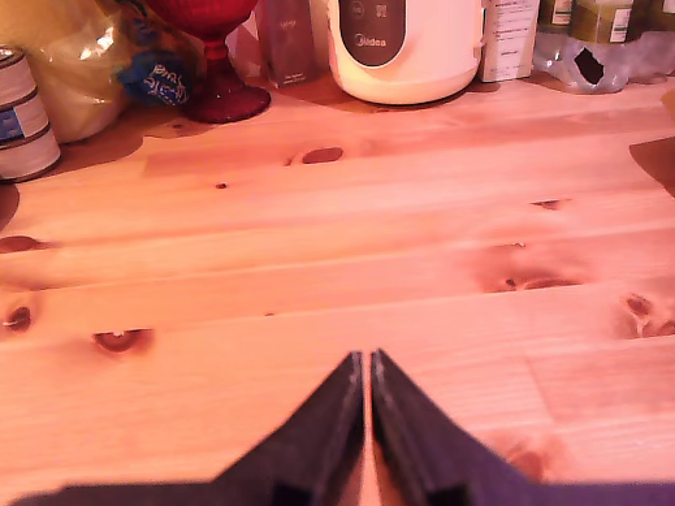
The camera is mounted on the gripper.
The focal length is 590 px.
> Depth of the spot at pixel (341,463) from the viewer?
1) 8.7 cm
2) 15.0 cm
1
> I want to know how far the spot at pixel (308,458) is from the camera.
1) 8.4 cm
2) 4.4 cm
1
> The spot at pixel (341,463) is how far from the spot at pixel (325,466) (cm)?
0.6 cm
> At what distance from the camera does the spot at pixel (416,449) appear?
1) 2.3 cm
2) 8.5 cm
3) 4.4 cm
2
